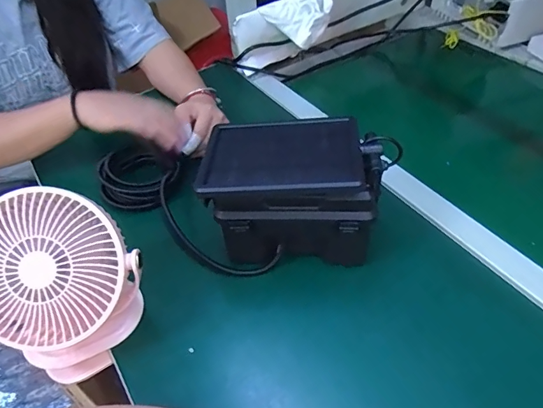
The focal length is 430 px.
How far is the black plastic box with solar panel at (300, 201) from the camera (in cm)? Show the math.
Edge pixels: (194, 190), (380, 190)
Actual size ≈ 21.5 cm
Size in pixels = 380 - 194 = 186 px
Depth = focal length × actual size / size in pixels = 430 × 21.5 / 186 = 49.7 cm
